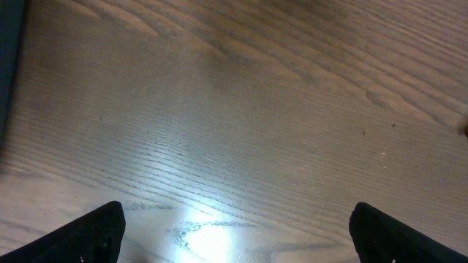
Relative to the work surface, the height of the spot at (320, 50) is 0.0 in.
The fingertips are 7.0 in off the work surface.
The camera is 10.5 in above the work surface.
